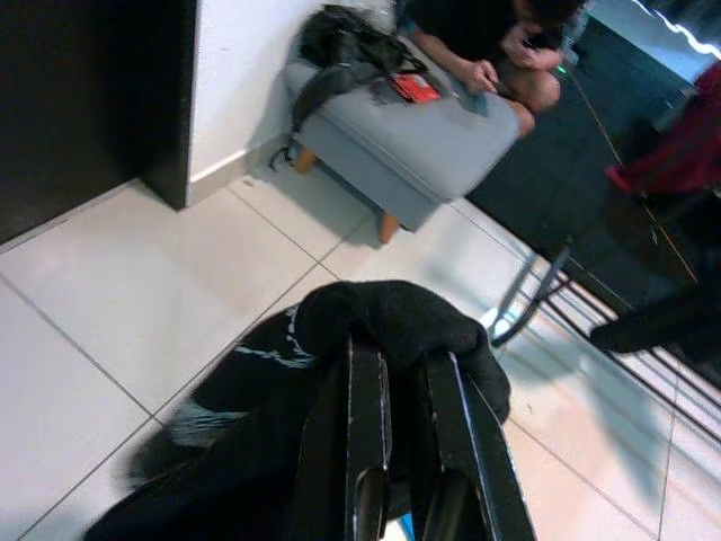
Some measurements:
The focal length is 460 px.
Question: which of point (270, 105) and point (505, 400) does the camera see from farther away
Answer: Point (270, 105)

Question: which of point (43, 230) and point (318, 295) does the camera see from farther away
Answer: Point (43, 230)

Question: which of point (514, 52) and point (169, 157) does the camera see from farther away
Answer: Point (514, 52)

